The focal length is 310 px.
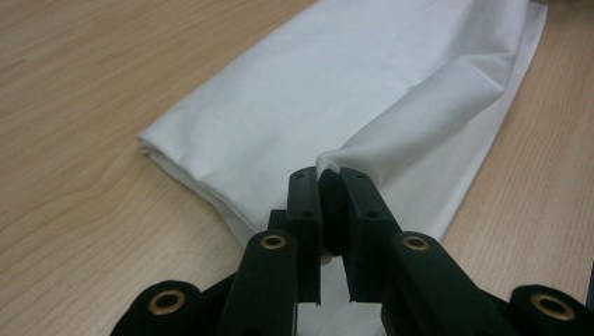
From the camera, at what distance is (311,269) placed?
75 mm

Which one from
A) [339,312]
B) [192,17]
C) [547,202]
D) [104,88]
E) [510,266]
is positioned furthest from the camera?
[192,17]

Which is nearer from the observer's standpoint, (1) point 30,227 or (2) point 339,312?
(2) point 339,312

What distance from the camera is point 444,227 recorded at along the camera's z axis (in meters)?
0.161

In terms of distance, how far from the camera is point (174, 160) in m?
0.179

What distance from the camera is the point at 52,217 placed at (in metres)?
0.168

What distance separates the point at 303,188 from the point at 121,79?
216mm

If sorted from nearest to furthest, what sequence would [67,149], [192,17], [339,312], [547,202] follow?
[339,312], [547,202], [67,149], [192,17]

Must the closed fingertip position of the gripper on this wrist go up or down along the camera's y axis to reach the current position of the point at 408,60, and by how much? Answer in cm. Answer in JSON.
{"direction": "up", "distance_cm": 8.6}

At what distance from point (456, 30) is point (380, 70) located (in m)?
0.087

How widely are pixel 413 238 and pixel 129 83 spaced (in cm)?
24.2

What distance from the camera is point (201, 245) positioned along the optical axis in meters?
0.157

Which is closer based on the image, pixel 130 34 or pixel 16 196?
pixel 16 196

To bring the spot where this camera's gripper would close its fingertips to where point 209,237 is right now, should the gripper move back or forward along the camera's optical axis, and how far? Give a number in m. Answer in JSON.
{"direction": "forward", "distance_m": 0.047}

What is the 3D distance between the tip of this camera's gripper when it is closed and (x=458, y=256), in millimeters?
91

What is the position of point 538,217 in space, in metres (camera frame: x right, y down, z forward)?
(0.133, 0.027, 0.166)

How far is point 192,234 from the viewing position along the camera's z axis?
16.1cm

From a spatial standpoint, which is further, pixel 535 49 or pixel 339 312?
pixel 535 49

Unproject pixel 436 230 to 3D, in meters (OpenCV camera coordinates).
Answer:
(0.073, 0.032, 0.159)

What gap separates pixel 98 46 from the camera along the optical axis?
0.265 m

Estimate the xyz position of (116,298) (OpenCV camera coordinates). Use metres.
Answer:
(-0.085, 0.062, 0.142)

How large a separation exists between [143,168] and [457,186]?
0.187 meters

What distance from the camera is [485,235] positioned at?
16.0cm

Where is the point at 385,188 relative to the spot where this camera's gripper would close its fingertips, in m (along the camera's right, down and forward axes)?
(0.037, 0.003, 0.048)

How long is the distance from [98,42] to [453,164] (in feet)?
0.997

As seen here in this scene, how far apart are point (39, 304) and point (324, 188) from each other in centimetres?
14.6

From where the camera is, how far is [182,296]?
5.7cm
